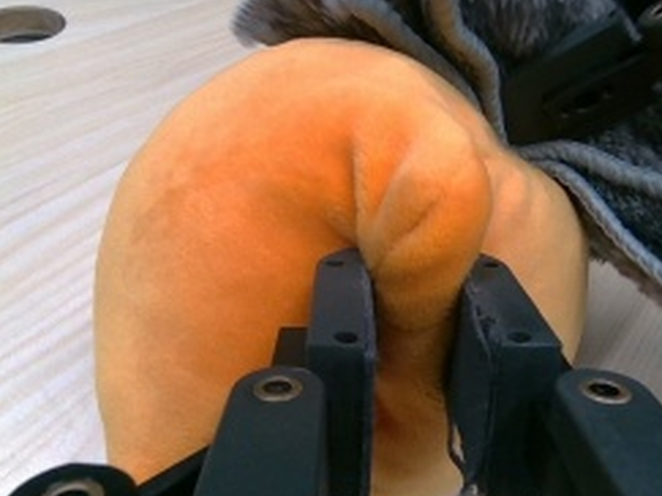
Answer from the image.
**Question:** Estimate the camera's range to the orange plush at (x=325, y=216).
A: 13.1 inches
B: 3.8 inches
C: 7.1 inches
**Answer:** B

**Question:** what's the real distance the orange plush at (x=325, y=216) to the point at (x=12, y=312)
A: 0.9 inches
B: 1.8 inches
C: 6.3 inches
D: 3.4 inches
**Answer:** C

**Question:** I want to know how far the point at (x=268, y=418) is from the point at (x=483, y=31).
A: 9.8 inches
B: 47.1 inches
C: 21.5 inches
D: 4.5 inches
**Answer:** D

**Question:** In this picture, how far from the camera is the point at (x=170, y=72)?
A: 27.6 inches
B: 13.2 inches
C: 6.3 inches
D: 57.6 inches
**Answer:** B

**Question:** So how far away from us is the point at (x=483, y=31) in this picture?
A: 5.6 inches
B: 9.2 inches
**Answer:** A

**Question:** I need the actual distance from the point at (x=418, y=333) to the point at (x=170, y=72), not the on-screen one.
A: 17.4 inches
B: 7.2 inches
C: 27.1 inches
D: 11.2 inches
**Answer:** D

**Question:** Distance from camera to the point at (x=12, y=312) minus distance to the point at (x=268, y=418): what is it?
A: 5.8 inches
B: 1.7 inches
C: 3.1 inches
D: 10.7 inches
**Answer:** A

